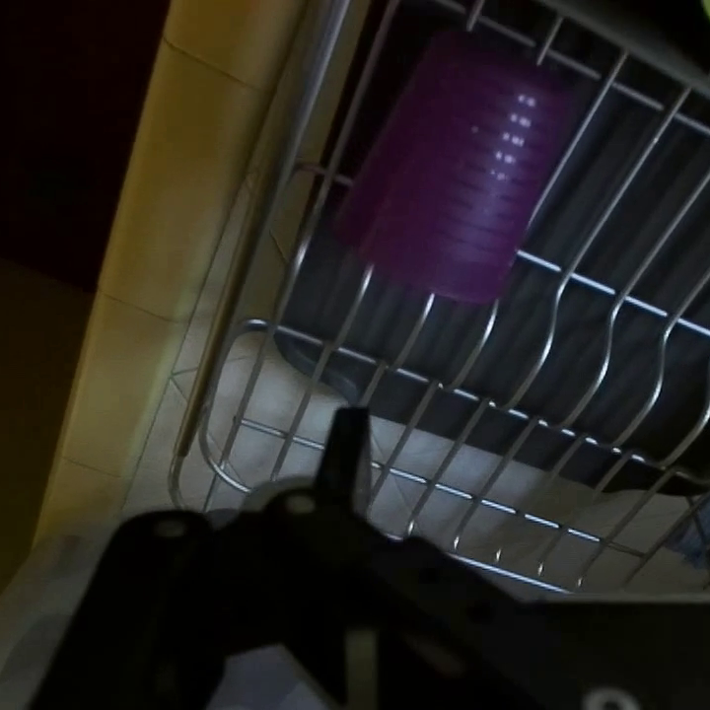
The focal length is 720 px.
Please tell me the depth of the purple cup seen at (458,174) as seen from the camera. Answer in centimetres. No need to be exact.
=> I'd say 29 cm.
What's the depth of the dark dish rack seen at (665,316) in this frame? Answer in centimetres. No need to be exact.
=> Roughly 37 cm from the viewpoint.
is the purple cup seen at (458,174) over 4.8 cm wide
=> yes
